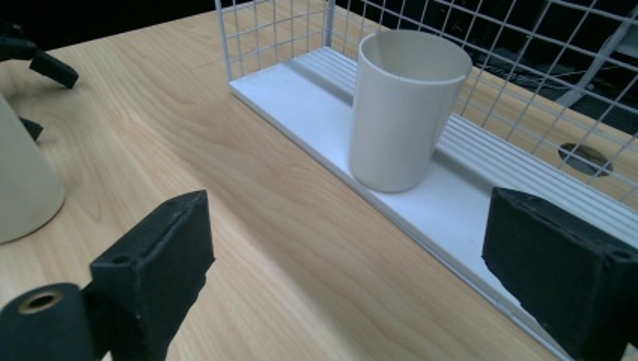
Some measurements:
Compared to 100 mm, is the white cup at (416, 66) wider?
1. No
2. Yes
1
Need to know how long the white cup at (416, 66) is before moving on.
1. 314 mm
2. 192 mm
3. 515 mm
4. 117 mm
4
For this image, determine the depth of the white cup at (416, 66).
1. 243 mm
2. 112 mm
1
